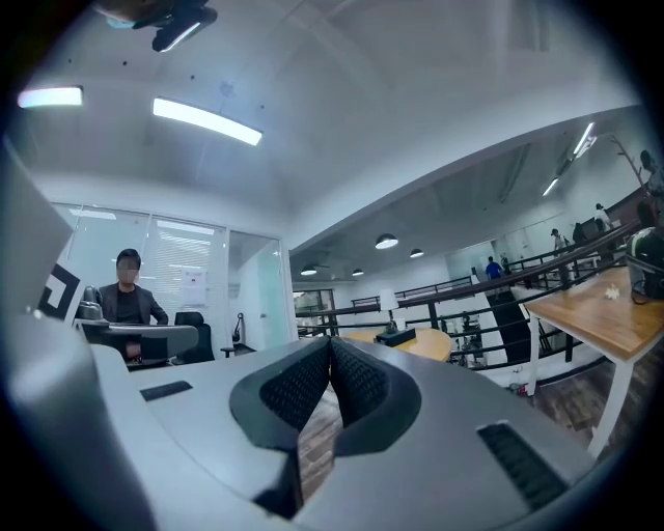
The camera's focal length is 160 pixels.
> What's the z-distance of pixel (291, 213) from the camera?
Approx. 3.00 m
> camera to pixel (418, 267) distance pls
Approx. 5.91 m
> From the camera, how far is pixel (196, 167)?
Approx. 1.68 m
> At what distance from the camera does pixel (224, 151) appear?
Approx. 1.75 m
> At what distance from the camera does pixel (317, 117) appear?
Approx. 1.71 m
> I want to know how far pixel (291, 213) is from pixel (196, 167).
Approx. 1.83 m
